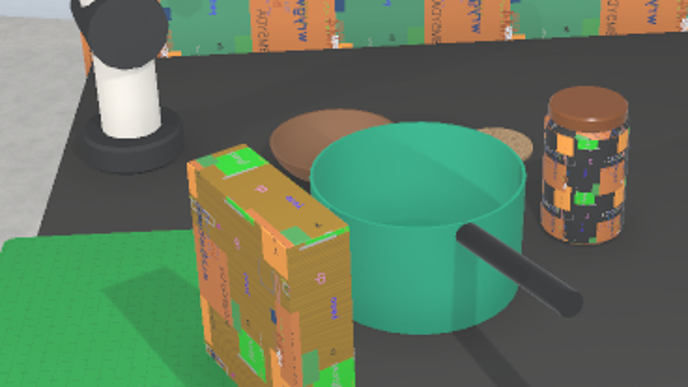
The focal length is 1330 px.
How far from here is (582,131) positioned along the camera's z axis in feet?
4.202

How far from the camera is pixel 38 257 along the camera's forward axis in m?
1.357

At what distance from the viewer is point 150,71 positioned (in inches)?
58.20

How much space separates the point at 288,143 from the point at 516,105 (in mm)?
293

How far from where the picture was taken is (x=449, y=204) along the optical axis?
4.500 ft

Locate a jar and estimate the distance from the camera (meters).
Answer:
[586, 165], 1.294 meters

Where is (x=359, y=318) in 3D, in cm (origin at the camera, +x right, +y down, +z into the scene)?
(1.4, 11.5, 124.1)

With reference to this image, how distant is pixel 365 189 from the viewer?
1.357m

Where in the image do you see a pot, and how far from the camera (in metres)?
(432, 260), 1.184 metres

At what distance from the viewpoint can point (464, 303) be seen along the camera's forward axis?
1218 mm

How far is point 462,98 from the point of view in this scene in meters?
1.634

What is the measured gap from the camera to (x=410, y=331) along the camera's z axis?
1.226 meters

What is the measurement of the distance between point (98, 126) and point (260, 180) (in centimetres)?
50.0

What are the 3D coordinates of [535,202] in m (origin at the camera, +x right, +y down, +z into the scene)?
(0.200, 0.009, 1.419)

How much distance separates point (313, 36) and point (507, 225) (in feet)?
2.072

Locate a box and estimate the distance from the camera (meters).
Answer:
(275, 292), 1.036 meters
